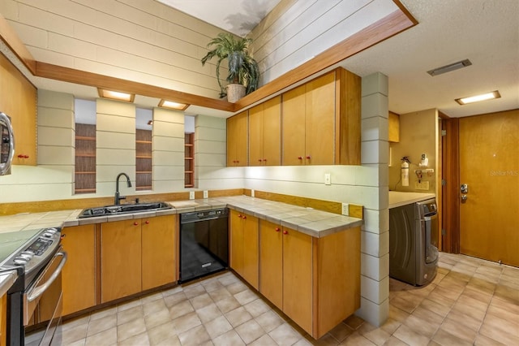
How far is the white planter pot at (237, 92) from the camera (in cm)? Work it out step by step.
Edges: (226, 93), (245, 93)
True size ≈ 25.6 cm
Size in the image = 245 − 226 = 19 px
Focal length ≈ 210 px
Depth = focal length × true size ÷ size in the image = 210 × 25.6 ÷ 19 = 282.9 cm
